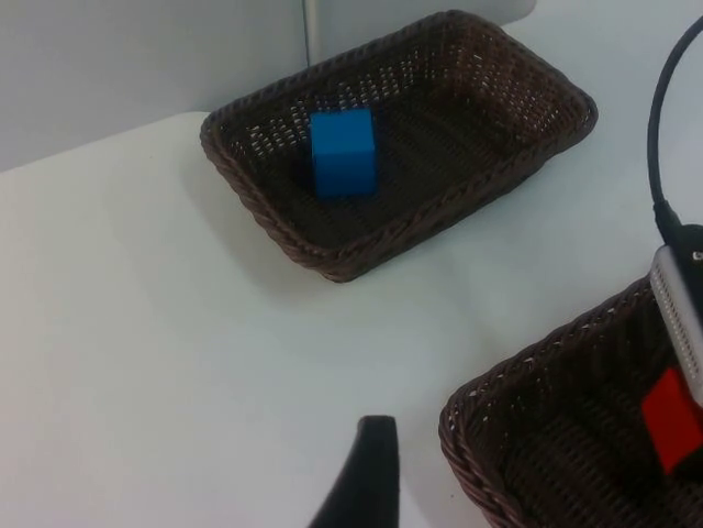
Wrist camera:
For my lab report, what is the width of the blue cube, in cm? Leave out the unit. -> 4.8
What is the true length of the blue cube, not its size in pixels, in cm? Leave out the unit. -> 6.8
